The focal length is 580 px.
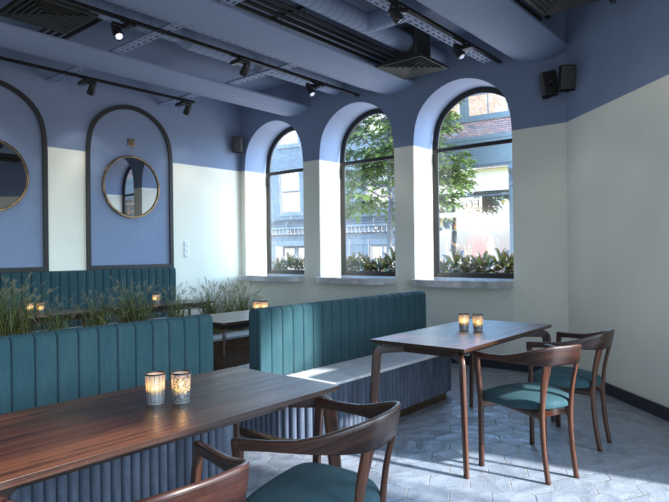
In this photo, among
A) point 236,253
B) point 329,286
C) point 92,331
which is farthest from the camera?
point 236,253

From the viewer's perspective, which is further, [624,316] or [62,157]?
[62,157]

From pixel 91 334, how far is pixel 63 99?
205 inches

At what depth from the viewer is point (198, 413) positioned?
2.12 metres

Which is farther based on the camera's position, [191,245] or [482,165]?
[191,245]

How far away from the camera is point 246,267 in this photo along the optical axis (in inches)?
370

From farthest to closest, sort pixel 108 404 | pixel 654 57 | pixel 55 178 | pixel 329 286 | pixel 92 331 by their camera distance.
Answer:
pixel 329 286, pixel 55 178, pixel 654 57, pixel 92 331, pixel 108 404

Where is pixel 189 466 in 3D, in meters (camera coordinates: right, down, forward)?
(-0.77, 1.14, 3.07)

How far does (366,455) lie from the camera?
1920 mm

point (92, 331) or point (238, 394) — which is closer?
point (238, 394)

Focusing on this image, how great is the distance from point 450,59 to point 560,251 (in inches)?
104

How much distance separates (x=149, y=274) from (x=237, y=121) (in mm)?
2939

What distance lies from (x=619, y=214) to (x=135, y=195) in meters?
6.01

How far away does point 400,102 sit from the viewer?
743 centimetres

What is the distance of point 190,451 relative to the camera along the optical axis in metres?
3.08

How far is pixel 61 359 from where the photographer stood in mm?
2969

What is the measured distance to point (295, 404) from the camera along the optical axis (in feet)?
8.25

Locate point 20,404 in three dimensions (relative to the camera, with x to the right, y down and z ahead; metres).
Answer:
(-1.53, 0.75, 2.82)

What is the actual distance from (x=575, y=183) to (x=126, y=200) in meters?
5.64

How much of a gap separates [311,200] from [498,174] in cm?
270

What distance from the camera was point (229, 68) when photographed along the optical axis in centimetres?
800

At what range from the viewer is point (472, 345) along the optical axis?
11.7ft

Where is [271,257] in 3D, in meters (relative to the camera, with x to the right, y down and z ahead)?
(-1.06, 0.11, 9.71)
